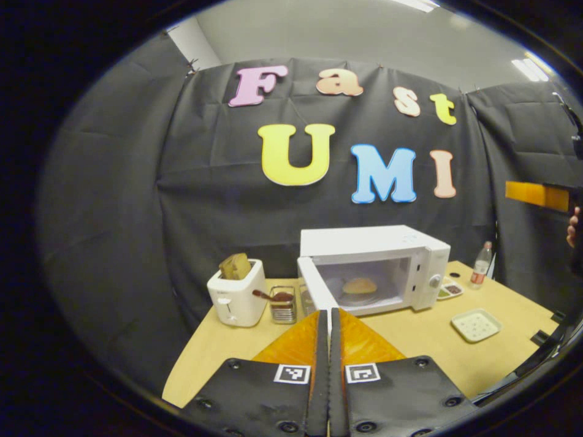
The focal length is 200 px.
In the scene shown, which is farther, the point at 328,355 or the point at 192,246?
the point at 192,246

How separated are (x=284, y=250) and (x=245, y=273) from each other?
1.039 ft

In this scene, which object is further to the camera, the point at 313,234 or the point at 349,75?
the point at 349,75

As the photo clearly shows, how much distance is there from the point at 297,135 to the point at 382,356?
893 mm

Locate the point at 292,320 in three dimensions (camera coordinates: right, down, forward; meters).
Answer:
(-0.010, 0.359, 0.536)

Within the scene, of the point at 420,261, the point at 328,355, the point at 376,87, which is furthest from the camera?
the point at 376,87

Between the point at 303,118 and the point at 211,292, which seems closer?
the point at 211,292

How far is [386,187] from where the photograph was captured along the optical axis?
0.835 meters

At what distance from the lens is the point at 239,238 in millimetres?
848

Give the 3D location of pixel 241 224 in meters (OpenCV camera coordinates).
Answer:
(-0.220, 0.029, 0.840)

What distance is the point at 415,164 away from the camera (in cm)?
81.7

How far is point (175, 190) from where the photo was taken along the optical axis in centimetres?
79.1

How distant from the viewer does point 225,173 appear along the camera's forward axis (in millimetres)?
804

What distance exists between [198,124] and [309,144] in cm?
56.0

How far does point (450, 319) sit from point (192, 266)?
1.105 m

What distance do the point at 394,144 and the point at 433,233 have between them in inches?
23.23

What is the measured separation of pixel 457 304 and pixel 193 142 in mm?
1329

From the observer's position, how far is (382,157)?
822 mm

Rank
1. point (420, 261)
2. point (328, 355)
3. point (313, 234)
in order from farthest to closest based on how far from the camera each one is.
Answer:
point (313, 234) → point (420, 261) → point (328, 355)

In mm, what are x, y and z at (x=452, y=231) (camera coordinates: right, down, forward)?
(911, 85, 840)

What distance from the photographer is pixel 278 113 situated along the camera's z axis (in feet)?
2.600

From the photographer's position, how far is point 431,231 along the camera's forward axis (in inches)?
33.92

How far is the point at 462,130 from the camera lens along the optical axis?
764 millimetres
